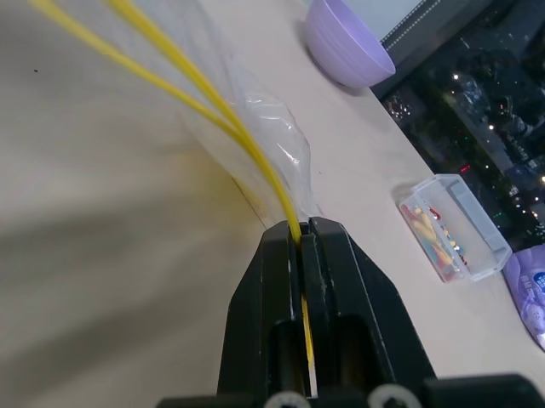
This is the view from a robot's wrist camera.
From where the camera sits, does point (202, 264) lie nearer than point (344, 210)? (Y/N)

Y.

Give an estimate of the distance between point (459, 205) and point (529, 336). Report lengths in cm. Leave out the unit.

20.5

Between point (202, 264) and point (334, 105), how far is it, in cm? Leave out the unit.

28.7

Guess how far point (334, 105) is from the lens. Report lengths in cm. Leave out the unit.

37.5

Any idea how far point (172, 280) is from point (129, 297), in cm? Leave out the unit.

1.8

